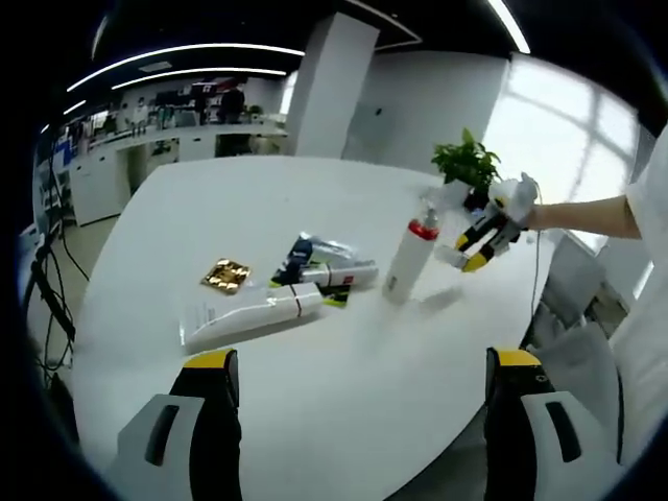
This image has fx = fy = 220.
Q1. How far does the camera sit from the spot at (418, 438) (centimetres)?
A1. ~16.9 centimetres

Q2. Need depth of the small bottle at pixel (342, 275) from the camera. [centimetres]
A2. ~32.4 centimetres

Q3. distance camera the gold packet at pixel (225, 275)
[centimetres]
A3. ~29.3 centimetres

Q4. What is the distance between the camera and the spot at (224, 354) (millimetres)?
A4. ~91 millimetres

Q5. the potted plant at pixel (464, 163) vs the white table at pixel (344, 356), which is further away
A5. the potted plant

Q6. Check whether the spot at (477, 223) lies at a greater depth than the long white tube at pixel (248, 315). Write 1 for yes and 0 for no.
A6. 1

